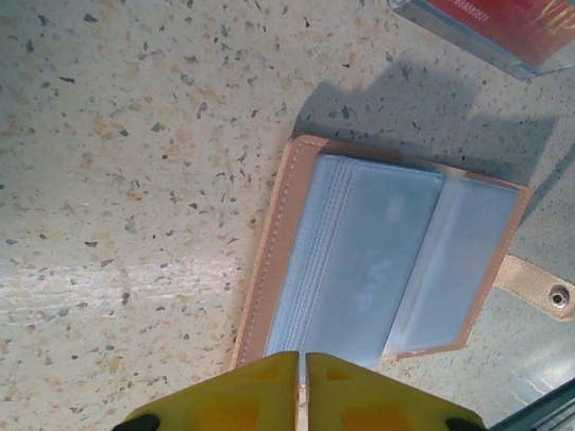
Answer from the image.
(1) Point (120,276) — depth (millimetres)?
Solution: It's about 126 millimetres away.
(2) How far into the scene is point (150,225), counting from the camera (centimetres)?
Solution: Maybe 12.5 centimetres.
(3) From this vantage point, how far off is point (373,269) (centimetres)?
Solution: Approximately 17.0 centimetres.
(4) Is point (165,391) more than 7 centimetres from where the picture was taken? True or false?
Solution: True
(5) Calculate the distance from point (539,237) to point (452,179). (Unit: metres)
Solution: Just about 0.147 metres.
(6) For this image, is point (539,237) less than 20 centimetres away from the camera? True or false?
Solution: False
